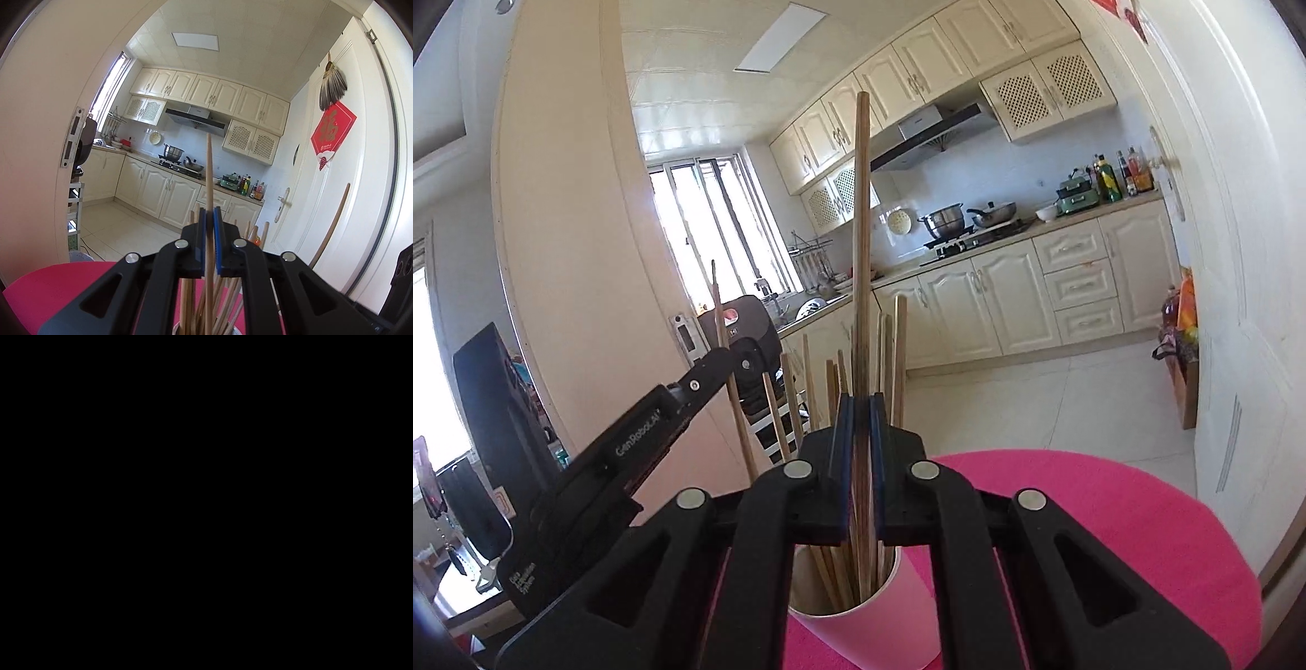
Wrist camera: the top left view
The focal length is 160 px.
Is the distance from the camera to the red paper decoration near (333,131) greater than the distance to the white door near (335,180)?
Yes.
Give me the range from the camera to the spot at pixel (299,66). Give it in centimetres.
It's roughly 120.6 centimetres from the lens.
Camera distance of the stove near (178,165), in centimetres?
The depth is 221.5 centimetres.
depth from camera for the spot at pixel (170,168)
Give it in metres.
The depth is 2.128 metres.
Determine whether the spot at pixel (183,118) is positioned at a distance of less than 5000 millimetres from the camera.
Yes.
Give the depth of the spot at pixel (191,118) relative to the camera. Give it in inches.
I'd say 84.3 inches.
